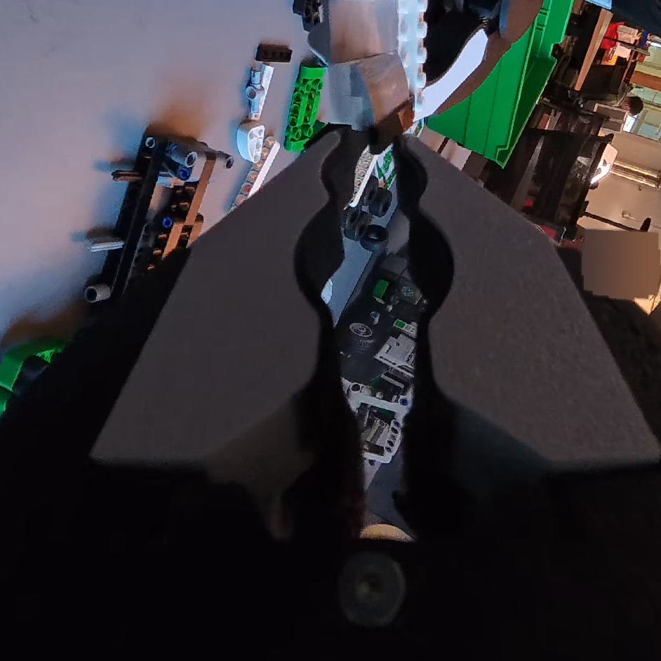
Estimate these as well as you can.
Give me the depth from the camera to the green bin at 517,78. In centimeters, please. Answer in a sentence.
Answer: Measured from the camera, the green bin at 517,78 is 48.6 cm away.
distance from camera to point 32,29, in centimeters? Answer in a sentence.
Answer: From the lens, point 32,29 is about 18.0 cm away.
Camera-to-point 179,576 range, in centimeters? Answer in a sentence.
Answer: Measured from the camera, point 179,576 is 5.8 cm away.
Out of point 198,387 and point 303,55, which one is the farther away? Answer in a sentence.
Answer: Looking at point 198,387 and point 303,55, the one further back is point 303,55.
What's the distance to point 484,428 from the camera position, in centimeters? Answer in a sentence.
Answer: The z-distance from the camera to point 484,428 is 7.0 cm.
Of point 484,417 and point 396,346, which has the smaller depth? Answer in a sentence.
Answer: Looking at point 484,417 and point 396,346, the camera sits closer to point 484,417.
